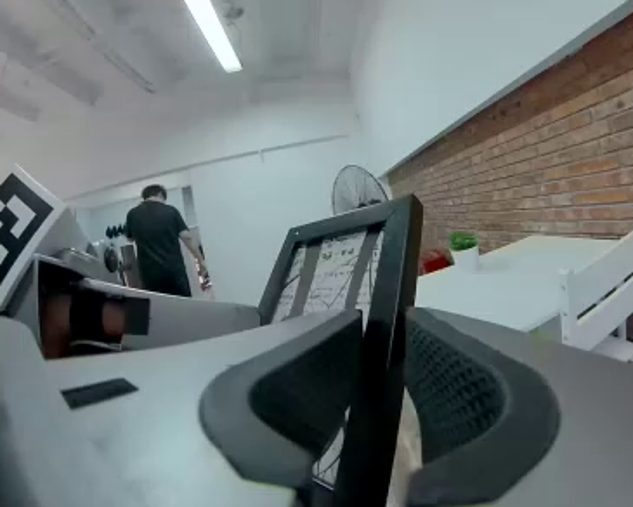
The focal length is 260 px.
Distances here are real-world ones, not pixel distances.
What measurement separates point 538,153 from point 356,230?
117.5cm

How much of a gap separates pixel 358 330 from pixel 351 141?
144.69 inches

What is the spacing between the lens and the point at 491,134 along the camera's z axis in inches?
41.42

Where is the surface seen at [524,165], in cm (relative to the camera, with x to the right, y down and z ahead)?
(93.7, -36.0, 90.3)

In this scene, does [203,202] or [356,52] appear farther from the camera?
[203,202]

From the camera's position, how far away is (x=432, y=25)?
0.99 meters

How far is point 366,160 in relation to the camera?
11.255 ft

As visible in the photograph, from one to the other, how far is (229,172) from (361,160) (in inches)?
72.16

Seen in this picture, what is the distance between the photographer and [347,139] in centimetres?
340.4

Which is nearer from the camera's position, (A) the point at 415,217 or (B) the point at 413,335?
(B) the point at 413,335

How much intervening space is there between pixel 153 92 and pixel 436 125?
4173 mm

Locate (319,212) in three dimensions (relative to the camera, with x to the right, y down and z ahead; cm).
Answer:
(3.8, -54.3, 356.2)

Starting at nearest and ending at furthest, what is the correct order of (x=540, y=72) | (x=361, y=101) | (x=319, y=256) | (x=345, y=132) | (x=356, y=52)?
1. (x=319, y=256)
2. (x=540, y=72)
3. (x=356, y=52)
4. (x=361, y=101)
5. (x=345, y=132)

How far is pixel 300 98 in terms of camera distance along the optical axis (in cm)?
334.5

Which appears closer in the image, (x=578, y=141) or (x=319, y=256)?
(x=319, y=256)

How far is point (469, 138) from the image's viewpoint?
4.142 feet

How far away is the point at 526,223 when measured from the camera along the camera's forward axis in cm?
101.9

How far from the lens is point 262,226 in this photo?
361.0 cm

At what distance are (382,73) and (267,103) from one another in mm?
1962

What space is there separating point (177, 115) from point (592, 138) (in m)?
4.48

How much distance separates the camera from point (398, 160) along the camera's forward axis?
226.9cm

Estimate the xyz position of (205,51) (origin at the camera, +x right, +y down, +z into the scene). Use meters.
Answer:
(-1.575, -2.436, 2.725)

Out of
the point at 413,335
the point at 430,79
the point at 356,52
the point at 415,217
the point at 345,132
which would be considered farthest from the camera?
the point at 345,132
